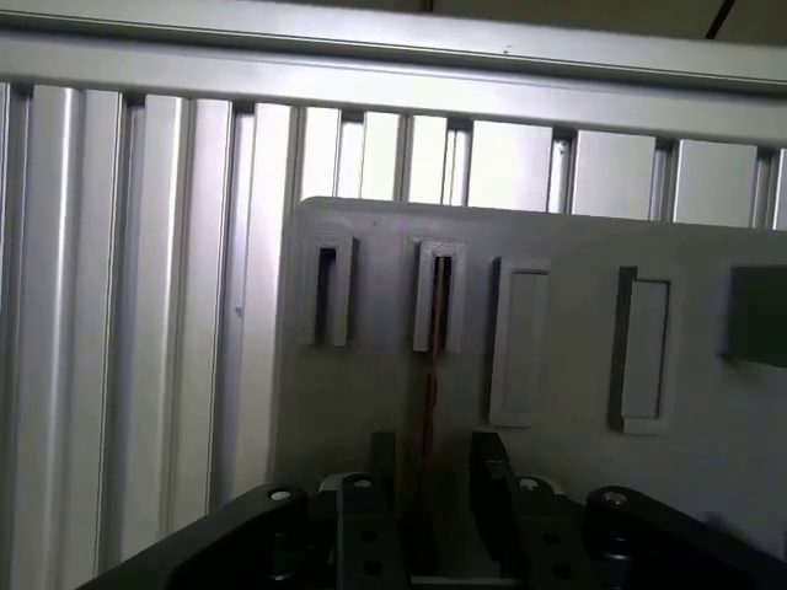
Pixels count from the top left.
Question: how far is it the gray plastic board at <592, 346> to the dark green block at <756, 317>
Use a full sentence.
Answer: The dark green block at <756, 317> lies at a distance from the gray plastic board at <592, 346> of about 53 mm.

